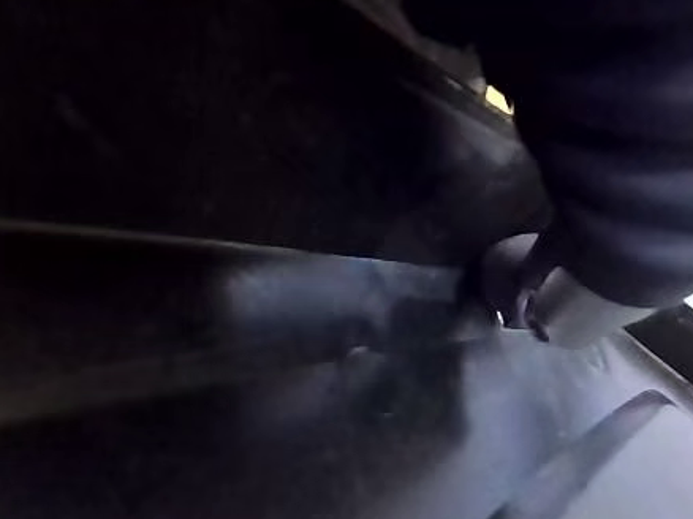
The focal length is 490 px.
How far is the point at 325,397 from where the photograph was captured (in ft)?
0.275

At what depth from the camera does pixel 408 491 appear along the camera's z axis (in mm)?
81

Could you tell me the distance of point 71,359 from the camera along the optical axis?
2.45 inches

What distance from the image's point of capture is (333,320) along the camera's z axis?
0.097m

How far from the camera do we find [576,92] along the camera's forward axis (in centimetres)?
6.7

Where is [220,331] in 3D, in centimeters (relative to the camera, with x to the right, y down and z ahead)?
(-2.0, 1.1, 7.9)

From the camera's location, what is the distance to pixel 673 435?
0.447 ft

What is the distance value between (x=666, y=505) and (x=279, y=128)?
0.410ft

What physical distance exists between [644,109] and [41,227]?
8.2 centimetres

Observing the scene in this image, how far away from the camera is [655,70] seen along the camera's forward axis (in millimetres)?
66

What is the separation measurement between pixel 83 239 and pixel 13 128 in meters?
0.016

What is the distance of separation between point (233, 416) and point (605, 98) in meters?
0.067

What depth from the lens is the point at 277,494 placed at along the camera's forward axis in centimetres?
6.7

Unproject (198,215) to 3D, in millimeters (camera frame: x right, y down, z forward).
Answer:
(-24, -7, 85)

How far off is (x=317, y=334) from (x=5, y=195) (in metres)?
0.049

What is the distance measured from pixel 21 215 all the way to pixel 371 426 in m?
0.060

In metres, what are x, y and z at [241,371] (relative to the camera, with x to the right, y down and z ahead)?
(-0.016, 0.017, 0.077)

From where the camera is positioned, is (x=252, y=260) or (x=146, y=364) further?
(x=252, y=260)

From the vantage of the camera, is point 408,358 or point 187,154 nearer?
point 187,154

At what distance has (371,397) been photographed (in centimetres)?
9.1
